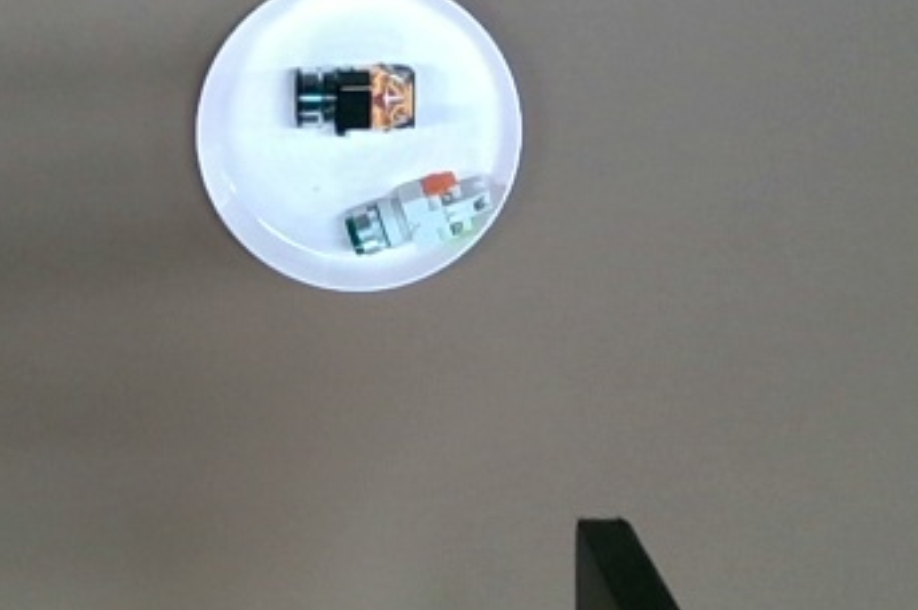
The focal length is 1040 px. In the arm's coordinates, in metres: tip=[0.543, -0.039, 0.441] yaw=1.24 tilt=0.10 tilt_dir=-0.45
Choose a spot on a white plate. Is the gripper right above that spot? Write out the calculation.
White plate: pixel (282, 180)
Where the gripper would land: (320, 105)
Offset right in the picture: about -0.023 m
Offset up in the picture: about -0.048 m
Picture right, in the arm's axes = (cos(yaw), sin(yaw)) = (cos(1.24), sin(1.24)) = (0.325, 0.946)
Picture up, in the arm's axes = (-sin(yaw), cos(yaw)) = (-0.946, 0.325)
Move = offset right * picture right + offset up * picture up = -0.023 * (0.325, 0.946) + (-0.048) * (-0.946, 0.325) = (0.038, -0.037) m
New position = tip + move = (0.543, -0.039) + (0.038, -0.037) = (0.581, -0.076) m
Distance to move = sqrt(0.038^2 + (-0.037)^2) = 0.053 m
Lined up (within 0.02 m)? 0.053 >= 0.02, so no
